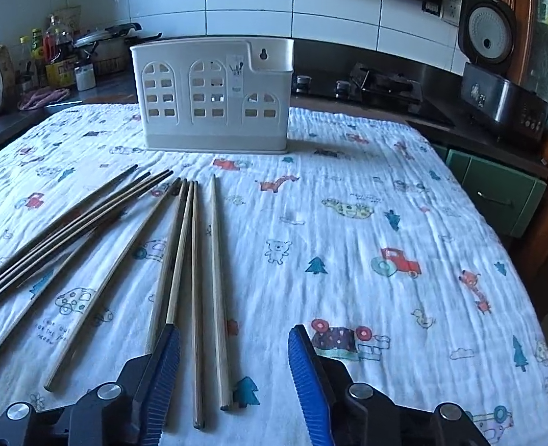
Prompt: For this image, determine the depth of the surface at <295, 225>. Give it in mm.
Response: 271

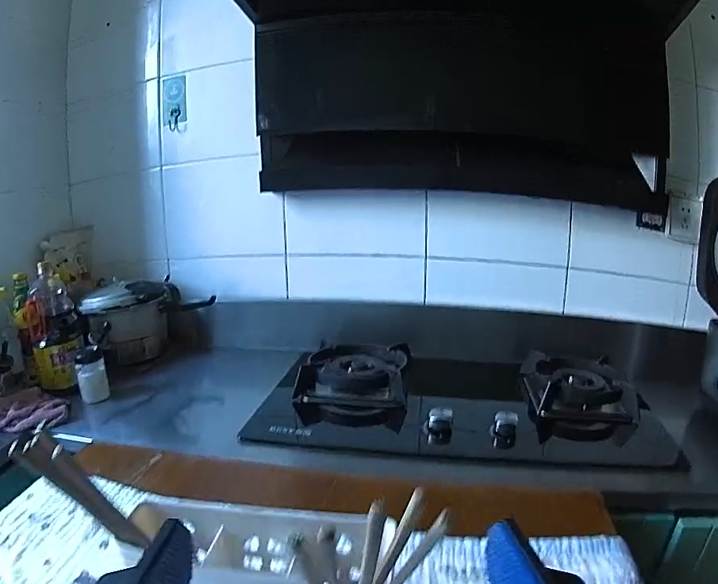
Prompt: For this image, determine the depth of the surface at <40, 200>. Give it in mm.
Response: 1114

